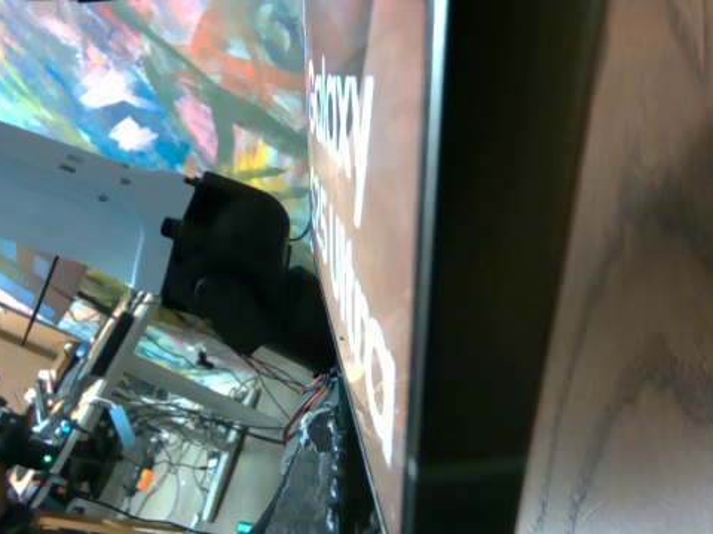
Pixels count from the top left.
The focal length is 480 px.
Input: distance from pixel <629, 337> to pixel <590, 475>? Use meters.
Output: It's about 0.063 m.
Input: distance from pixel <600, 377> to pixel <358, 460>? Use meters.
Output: It's about 0.185 m.
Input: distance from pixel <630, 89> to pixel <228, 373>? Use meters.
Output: It's about 2.586 m.
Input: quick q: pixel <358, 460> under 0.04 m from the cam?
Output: No
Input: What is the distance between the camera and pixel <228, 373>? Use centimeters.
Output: The depth is 263.1 cm.
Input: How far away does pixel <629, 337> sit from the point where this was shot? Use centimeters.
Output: Maybe 21.9 cm.
